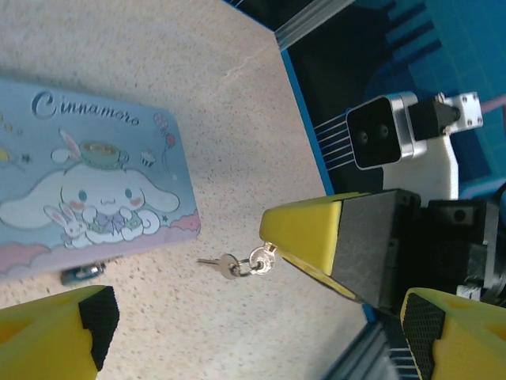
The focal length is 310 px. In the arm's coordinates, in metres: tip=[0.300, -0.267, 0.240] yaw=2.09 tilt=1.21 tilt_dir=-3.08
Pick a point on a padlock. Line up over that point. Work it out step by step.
Padlock: at (83, 273)
Spot straight below the gripper: (20, 337)
Error right in the picture ≈ 0.017 m
Error up in the picture ≈ 0.044 m
Picture right, in the arm's axes = (cos(yaw), sin(yaw)) = (cos(2.09), sin(2.09)) = (-0.496, 0.868)
Picture up, in the arm's axes = (-sin(yaw), cos(yaw)) = (-0.868, -0.496)
Move = error right * picture right + error up * picture up = 0.017 * (-0.496, 0.868) + 0.044 * (-0.868, -0.496) = (-0.047, -0.007) m
Target = tip + move = (0.300, -0.267) + (-0.047, -0.007) = (0.253, -0.274) m
Distance to move = sqrt((-0.047)^2 + (-0.007)^2) = 0.048 m
Lined up before the move (within 0.02 m)? 0.048 >= 0.02, so no
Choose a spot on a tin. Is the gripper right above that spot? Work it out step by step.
Tin: at (87, 182)
Spot straight below the gripper: (20, 337)
Error right in the picture ≈ -0.013 m (as if seen from straight overhead; perspective puts the point's pixel right of the landing spot)
Error up in the picture ≈ 0.097 m
Picture right, in the arm's axes = (cos(yaw), sin(yaw)) = (cos(2.09), sin(2.09)) = (-0.496, 0.868)
Picture up, in the arm's axes = (-sin(yaw), cos(yaw)) = (-0.868, -0.496)
Move = error right * picture right + error up * picture up = -0.013 * (-0.496, 0.868) + 0.097 * (-0.868, -0.496) = (-0.078, -0.059) m
Target = tip + move = (0.300, -0.267) + (-0.078, -0.059) = (0.222, -0.326) m
Distance to move = sqrt((-0.078)^2 + (-0.059)^2) = 0.098 m
Lined up (within 0.02 m)? 0.098 >= 0.02, so no
